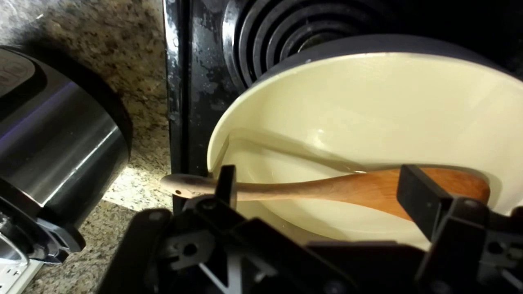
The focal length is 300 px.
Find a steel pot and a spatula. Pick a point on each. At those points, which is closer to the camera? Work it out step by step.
Steel pot: at (78, 134), depth ~ 35.6 cm
Spatula: at (359, 188), depth ~ 28.5 cm
Compare the depths: 28.5 < 35.6
Answer: spatula
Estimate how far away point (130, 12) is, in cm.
32.7
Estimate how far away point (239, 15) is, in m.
0.245
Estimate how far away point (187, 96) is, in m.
0.321
